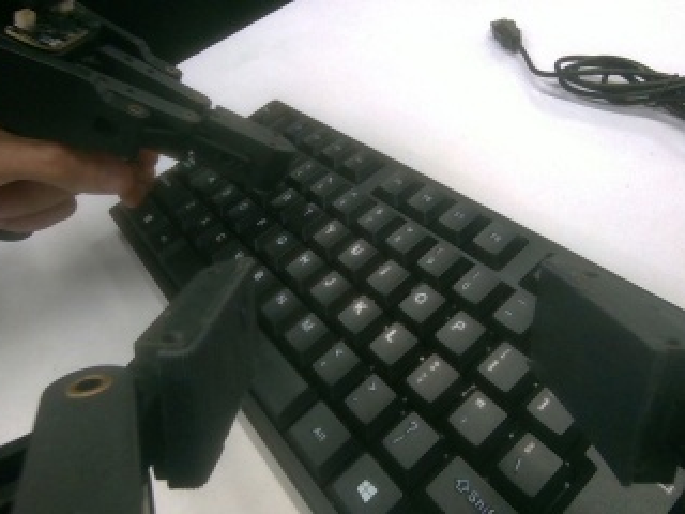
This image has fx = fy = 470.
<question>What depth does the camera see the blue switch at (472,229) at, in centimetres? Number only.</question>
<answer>Not in frame.</answer>
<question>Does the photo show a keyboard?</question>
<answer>Yes.</answer>
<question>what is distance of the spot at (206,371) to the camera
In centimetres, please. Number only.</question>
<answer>7.2</answer>
